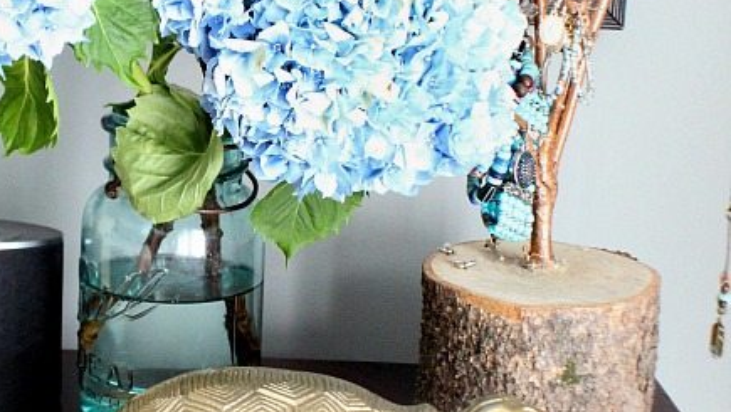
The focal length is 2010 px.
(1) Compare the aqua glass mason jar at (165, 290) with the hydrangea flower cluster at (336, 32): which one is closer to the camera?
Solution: The hydrangea flower cluster.
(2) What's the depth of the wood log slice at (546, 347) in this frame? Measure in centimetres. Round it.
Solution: 101 cm.
